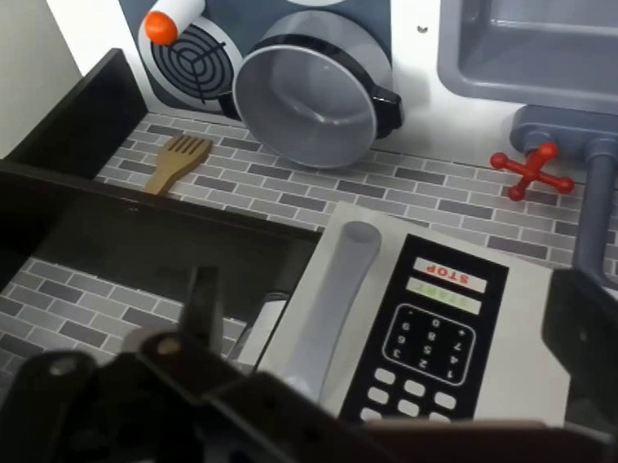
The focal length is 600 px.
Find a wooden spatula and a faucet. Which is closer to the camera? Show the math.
Wooden spatula: pixel (186, 150), depth ≈ 60.7 cm
Faucet: pixel (610, 142), depth ≈ 42.8 cm
Compare the depths: 42.8 < 60.7
Closer to the camera: faucet
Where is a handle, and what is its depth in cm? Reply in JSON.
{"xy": [356, 248], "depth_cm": 28.3}
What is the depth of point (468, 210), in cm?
50.2
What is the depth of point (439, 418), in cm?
26.9
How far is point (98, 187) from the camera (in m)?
0.416
